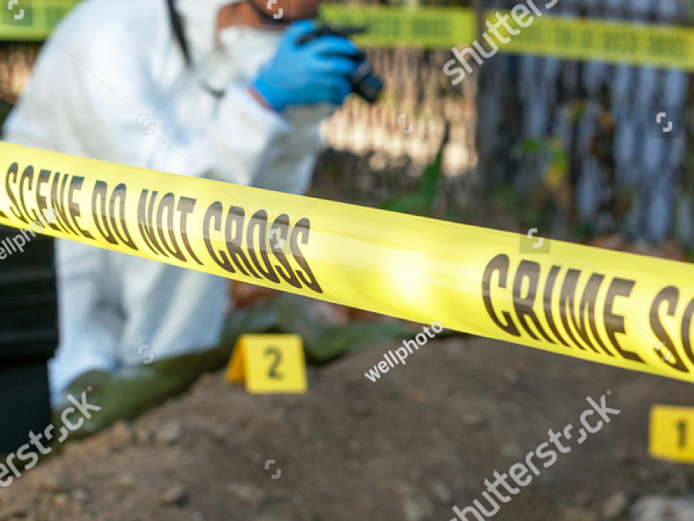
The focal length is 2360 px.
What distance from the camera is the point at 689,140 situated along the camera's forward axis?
35.8 ft

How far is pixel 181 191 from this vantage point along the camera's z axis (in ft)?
12.5

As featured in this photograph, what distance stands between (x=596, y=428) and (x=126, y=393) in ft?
4.71

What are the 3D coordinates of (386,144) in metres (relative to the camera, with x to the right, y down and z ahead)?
(0.24, -0.72, 14.55)

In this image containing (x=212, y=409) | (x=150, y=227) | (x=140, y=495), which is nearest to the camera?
(x=150, y=227)

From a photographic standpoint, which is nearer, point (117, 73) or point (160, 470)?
point (160, 470)

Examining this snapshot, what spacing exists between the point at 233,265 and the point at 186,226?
116 mm

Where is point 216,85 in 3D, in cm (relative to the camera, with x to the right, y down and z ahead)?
(-42, -56, 754)

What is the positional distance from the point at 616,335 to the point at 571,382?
475 centimetres

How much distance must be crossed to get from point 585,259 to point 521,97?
10.4 meters

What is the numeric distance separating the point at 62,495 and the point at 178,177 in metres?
1.95

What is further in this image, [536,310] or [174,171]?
[174,171]

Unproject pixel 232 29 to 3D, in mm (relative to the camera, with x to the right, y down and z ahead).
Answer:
(-353, -710, 7260)

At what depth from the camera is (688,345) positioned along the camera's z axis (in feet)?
9.10

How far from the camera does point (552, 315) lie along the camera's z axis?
2.98 meters

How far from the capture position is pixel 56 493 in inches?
225

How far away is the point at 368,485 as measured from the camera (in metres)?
6.29

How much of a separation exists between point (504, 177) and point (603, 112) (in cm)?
197

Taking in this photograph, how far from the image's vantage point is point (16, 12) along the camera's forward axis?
14032 mm

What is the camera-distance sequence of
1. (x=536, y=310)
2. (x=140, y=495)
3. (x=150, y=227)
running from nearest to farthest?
(x=536, y=310), (x=150, y=227), (x=140, y=495)

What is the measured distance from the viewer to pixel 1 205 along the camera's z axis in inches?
171

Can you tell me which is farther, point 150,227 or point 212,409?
point 212,409

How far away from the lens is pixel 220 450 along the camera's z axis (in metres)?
6.40
